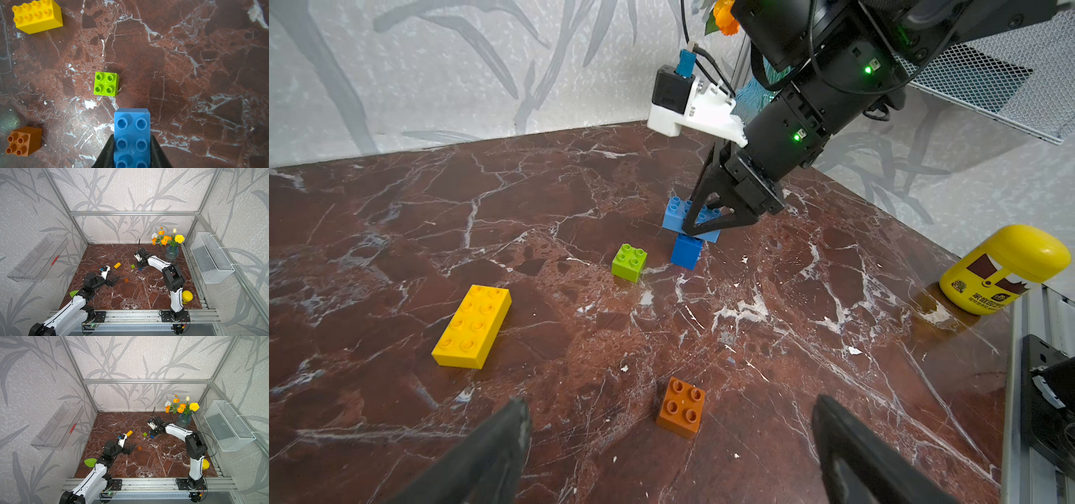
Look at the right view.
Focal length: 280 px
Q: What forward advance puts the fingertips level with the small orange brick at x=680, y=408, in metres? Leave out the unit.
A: 0.088
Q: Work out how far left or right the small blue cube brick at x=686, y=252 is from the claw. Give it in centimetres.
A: 1.9 to the right
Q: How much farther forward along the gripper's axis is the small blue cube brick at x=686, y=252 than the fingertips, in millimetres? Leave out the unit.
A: 244
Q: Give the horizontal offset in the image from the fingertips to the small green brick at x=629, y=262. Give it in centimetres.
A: 4.7 to the left
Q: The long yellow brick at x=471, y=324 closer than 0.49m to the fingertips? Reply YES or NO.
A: YES
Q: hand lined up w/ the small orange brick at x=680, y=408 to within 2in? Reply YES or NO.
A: NO
